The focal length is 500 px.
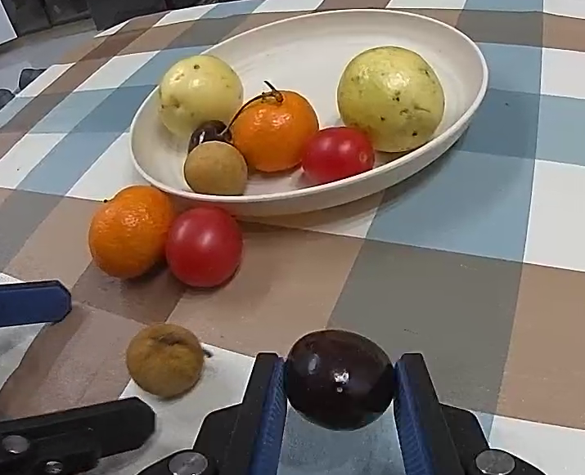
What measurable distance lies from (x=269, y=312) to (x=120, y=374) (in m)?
0.07

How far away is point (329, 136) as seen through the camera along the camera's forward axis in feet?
0.77

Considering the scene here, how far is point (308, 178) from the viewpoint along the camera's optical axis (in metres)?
0.26

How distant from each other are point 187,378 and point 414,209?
0.427 feet

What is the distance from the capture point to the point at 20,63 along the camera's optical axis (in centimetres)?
256.7

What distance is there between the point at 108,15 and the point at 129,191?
2.52 meters

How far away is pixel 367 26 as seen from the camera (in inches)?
13.83

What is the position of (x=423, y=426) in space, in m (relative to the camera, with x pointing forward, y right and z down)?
(0.086, 0.024, 0.035)

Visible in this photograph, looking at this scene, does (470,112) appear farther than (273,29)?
No

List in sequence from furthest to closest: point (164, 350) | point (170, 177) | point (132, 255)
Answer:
point (170, 177) > point (132, 255) > point (164, 350)

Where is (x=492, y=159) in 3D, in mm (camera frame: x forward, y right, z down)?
(248, 105, -41)

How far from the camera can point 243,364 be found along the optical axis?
7.82 inches

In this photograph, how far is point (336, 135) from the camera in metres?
0.23

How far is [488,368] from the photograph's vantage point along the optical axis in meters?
0.17

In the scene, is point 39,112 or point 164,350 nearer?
point 164,350

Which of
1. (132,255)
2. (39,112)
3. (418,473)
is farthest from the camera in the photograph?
(39,112)

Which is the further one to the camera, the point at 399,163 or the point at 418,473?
the point at 399,163

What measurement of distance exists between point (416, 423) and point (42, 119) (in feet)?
1.55

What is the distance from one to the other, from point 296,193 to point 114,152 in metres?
0.19

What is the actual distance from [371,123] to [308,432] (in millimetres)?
145

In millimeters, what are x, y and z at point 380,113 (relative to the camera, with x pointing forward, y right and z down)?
(231, 41, -59)

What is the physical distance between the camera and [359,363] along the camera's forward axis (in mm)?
115

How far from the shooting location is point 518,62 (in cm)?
31.2
